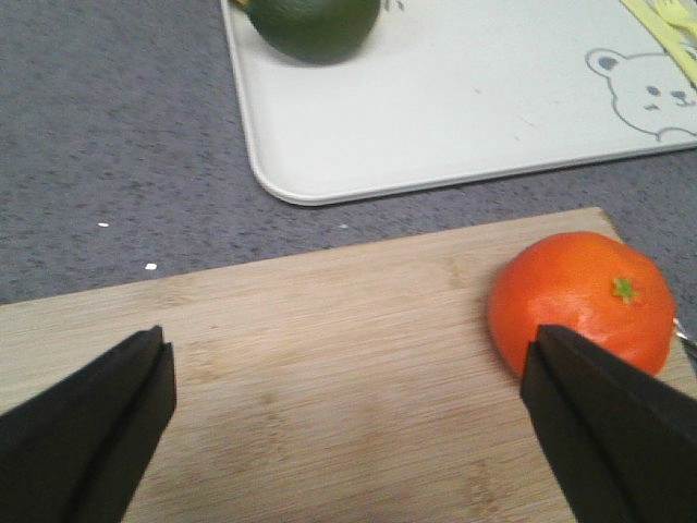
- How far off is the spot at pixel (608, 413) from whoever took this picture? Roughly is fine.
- Estimated at 8 cm.
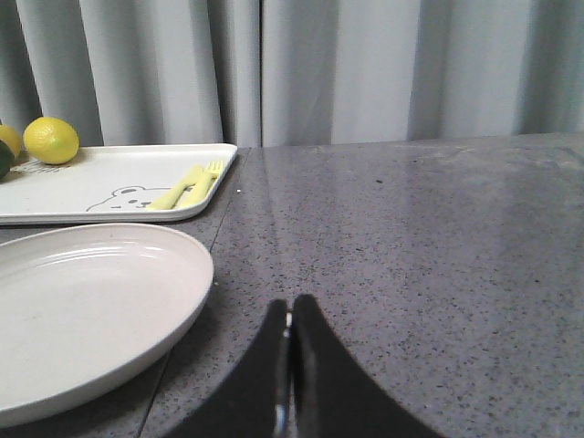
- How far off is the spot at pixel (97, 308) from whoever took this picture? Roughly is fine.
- Estimated at 30 cm.
